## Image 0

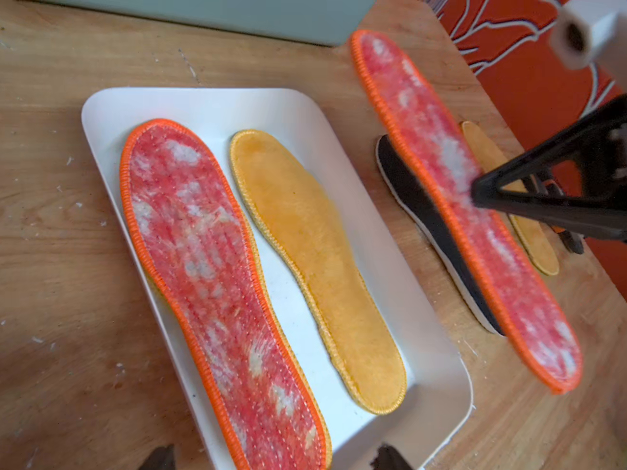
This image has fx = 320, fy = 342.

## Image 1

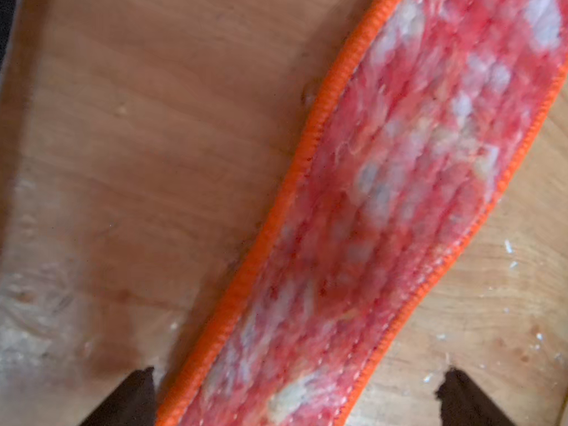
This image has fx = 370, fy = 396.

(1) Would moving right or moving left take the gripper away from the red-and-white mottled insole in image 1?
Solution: Left.
